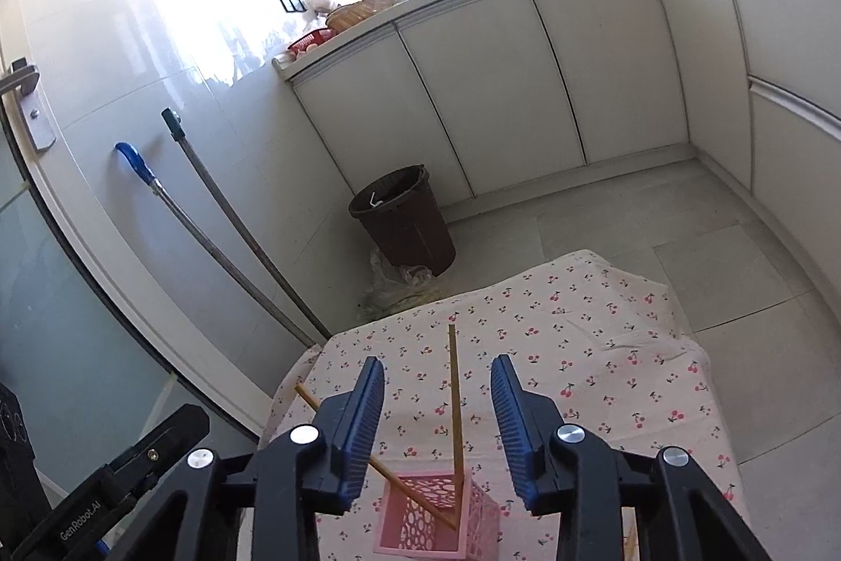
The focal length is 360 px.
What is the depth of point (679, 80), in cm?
79.9
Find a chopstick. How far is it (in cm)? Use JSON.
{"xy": [426, 504], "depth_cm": 26.0}
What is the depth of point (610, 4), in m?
0.702
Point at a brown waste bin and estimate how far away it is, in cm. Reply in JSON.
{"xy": [397, 209], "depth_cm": 93.6}
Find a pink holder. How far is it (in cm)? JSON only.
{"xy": [407, 530], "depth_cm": 25.6}
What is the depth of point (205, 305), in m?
0.584
